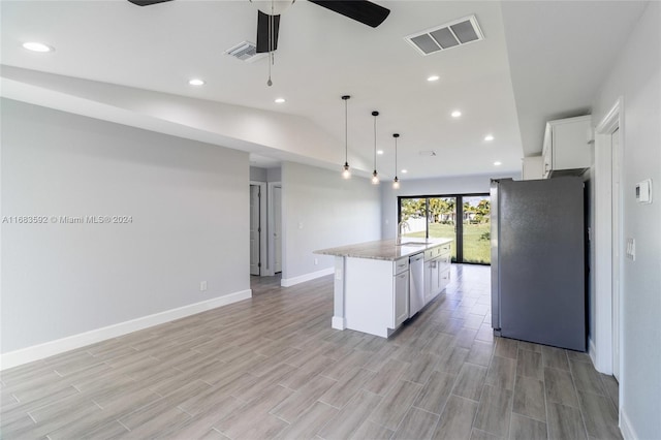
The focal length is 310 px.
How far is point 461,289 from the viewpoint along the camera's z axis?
5.72m

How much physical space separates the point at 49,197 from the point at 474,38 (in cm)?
428

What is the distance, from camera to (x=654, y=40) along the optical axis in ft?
4.99

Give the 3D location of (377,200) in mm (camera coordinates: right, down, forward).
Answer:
(1435, -584, 9477)

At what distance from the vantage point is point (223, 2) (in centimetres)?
200

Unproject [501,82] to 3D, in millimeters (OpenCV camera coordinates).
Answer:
(2148, -1732, 3898)

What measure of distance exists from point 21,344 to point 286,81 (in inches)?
145

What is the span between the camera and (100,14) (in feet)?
6.39

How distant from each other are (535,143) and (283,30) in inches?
158

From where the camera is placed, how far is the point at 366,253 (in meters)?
3.66

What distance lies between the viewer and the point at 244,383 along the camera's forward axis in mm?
2553

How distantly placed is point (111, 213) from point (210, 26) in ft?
8.05

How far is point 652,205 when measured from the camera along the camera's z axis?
5.03ft

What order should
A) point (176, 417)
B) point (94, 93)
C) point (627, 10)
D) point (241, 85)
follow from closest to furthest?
point (627, 10) → point (176, 417) → point (94, 93) → point (241, 85)

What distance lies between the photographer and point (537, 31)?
1797mm

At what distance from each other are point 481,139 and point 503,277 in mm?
3237

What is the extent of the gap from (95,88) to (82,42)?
0.76 m

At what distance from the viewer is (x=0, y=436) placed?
197cm

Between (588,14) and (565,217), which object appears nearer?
(588,14)

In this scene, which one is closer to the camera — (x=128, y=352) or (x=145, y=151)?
(x=128, y=352)

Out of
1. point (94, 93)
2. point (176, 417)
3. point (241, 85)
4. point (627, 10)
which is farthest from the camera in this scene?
point (241, 85)

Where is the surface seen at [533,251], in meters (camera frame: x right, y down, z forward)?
(2.18, 0.34, 3.34)

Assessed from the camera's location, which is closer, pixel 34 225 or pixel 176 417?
pixel 176 417
